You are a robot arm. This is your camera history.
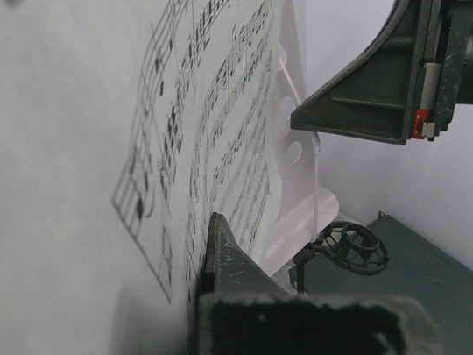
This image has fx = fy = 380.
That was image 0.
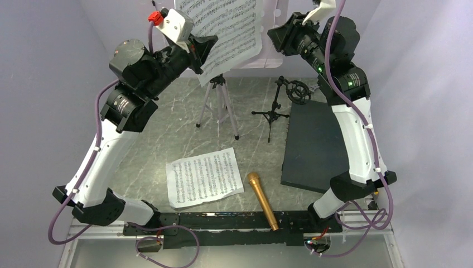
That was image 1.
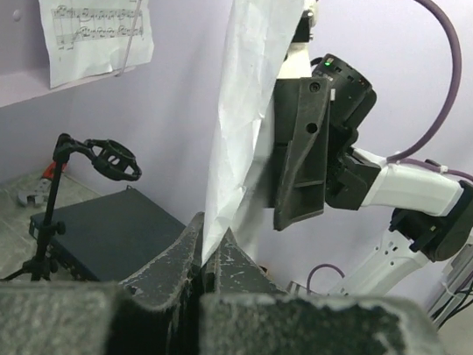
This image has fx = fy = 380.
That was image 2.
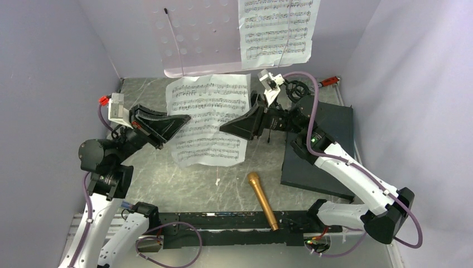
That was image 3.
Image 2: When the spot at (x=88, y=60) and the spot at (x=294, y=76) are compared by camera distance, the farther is the spot at (x=88, y=60).
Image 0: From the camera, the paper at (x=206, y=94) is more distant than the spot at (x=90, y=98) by 6.2 cm.
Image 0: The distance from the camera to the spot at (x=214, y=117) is 12.7 cm.
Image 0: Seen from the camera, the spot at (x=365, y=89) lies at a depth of 25.6 cm.
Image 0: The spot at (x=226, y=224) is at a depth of 12.8 cm.
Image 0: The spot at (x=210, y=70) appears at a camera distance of 11.6 cm.
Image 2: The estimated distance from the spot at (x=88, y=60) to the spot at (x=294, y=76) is 20.4 cm.
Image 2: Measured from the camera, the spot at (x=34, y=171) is 95.7 cm away.
